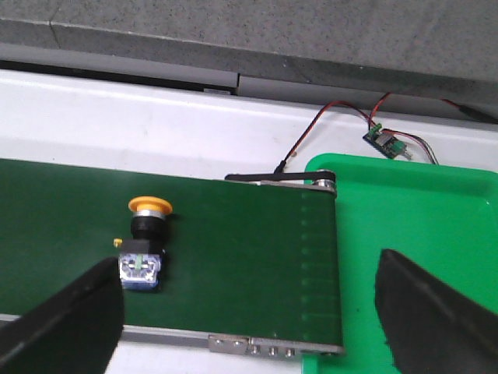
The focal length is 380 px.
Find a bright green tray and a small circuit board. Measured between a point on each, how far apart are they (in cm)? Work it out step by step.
Bright green tray: at (433, 213), depth ~ 45.9 cm
Small circuit board: at (386, 143), depth ~ 50.5 cm
Difference across the image ~ 9.6 cm
Depth difference = 50.5 - 45.9 = 4.6 cm
Distance = sqrt(difference across the image**2 + depth difference**2) = sqrt(9.6**2 + 4.6**2) = 10.6 cm
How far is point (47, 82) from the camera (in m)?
0.521
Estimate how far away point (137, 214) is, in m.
0.336
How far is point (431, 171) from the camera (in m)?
0.457
